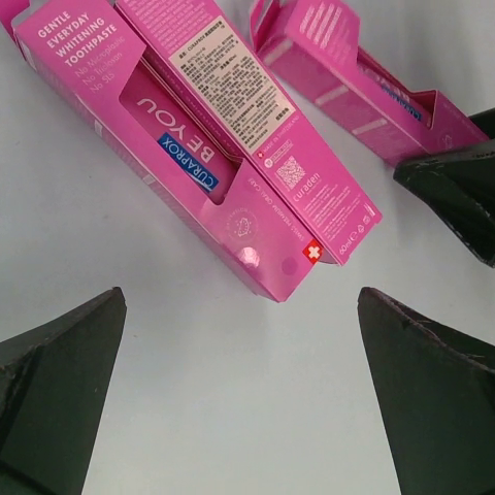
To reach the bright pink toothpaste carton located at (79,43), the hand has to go left.
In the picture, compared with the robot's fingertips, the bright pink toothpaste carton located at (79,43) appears higher.
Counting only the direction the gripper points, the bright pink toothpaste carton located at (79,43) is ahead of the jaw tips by 7.9 cm.
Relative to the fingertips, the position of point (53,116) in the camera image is higher.
